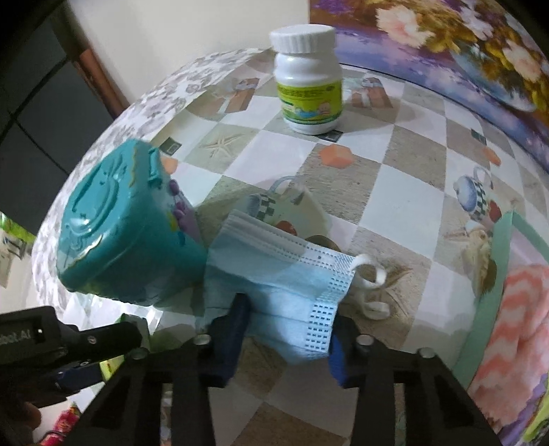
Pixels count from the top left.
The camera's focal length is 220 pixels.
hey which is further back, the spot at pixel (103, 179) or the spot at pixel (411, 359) The spot at pixel (103, 179)
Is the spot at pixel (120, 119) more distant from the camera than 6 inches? Yes
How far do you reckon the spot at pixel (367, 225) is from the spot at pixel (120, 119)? 20.6 inches
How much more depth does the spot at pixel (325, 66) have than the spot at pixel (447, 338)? 1.5 inches
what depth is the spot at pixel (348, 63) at 10.4 inches
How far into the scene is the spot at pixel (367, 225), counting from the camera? 5.5 inches
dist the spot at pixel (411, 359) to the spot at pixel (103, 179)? 6.4 inches
